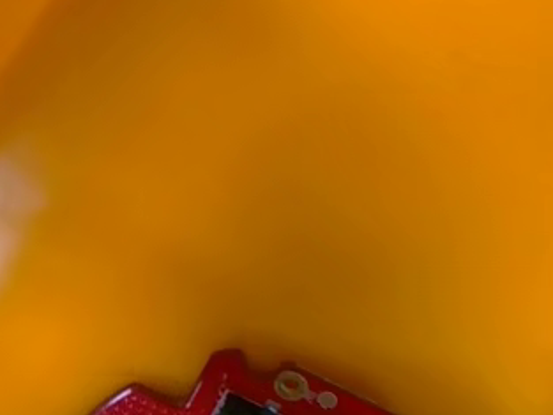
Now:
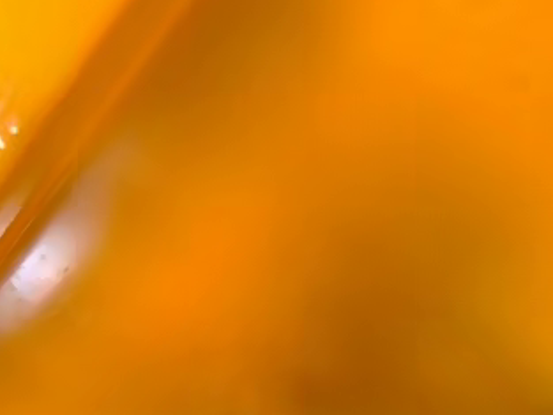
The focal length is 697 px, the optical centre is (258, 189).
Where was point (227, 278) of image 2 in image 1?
[140, 314]
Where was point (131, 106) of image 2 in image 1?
[17, 103]
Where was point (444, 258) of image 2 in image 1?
[400, 286]
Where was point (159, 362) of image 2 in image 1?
out of view
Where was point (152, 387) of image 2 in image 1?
out of view
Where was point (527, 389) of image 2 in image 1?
out of view
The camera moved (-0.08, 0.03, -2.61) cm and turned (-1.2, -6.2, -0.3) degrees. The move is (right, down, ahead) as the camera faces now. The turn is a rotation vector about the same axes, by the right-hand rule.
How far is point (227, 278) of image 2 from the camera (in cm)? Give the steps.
Same point in image 1: (140, 314)
Lens distortion: small
With the camera's turn undone = (140, 314) rotated by (1.2, 6.2, 0.3) degrees = (216, 297)
Parallax in y = 297 − 278 = 19 px
Pixels from centre = 297 − 189 = 108 px
Depth = (focal length × move down − pixels from centre × move ahead) / parallax = (697 × 0.03 − 108 × (-2.61)) / 19 = (20.91 − (-281.88)) / 19 = 302.79 / 19 = 15.9 cm
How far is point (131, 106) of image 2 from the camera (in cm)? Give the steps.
Same point in image 1: (17, 103)
Lens distortion: small
With the camera's turn undone = (17, 103) rotated by (1.2, 6.2, 0.3) degrees = (99, 90)
Parallax in x = 99 − 131 = -32 px
Pixels from centre = 99 − 258 = -159 px
Depth = (focal length × move right − pixels from centre × move ahead) / parallax = (697 × (-0.08) − (-159) × (-2.61)) / (-32) = (-55.76 − 414.99) / (-32) = -470.75 / (-32) = 14.7 cm
